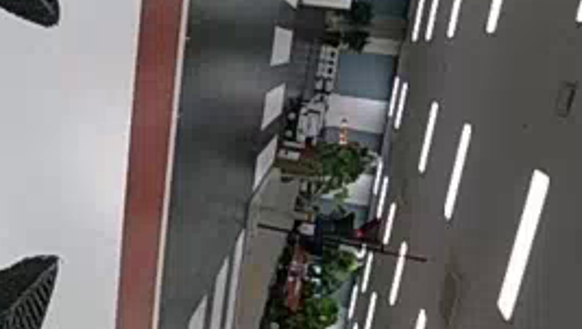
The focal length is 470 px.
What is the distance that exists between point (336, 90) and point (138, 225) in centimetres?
1121.5

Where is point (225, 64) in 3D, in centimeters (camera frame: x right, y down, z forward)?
(-58.3, -88.5, 408.8)

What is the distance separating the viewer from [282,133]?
8.955 meters

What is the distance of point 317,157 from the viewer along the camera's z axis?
9.257 meters

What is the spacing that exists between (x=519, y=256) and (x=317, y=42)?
916.9 centimetres

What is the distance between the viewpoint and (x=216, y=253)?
5102mm

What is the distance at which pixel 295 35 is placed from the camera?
27.528 feet

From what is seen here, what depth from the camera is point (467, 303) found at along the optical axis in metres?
5.133

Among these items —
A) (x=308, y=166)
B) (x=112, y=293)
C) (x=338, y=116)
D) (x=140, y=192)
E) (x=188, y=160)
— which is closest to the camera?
(x=112, y=293)

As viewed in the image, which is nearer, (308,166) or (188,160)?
(188,160)

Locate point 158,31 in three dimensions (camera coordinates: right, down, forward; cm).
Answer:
(-75.0, -74.9, 256.0)

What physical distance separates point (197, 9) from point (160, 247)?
5.434 ft

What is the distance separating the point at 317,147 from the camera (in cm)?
956.0

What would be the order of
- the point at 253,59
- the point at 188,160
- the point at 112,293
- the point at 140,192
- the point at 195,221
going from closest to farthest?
the point at 112,293 < the point at 140,192 < the point at 188,160 < the point at 195,221 < the point at 253,59

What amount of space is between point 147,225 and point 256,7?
290.5 centimetres

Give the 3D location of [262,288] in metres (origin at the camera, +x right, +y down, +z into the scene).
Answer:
(-0.567, 2.350, 9.082)

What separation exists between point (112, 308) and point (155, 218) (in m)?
2.593

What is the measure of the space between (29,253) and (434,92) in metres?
8.871

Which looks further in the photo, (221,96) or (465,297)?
(465,297)

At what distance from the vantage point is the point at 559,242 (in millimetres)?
3484

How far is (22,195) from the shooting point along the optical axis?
36.2 cm

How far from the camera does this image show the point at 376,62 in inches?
522.05

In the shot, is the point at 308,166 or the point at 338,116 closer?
the point at 308,166
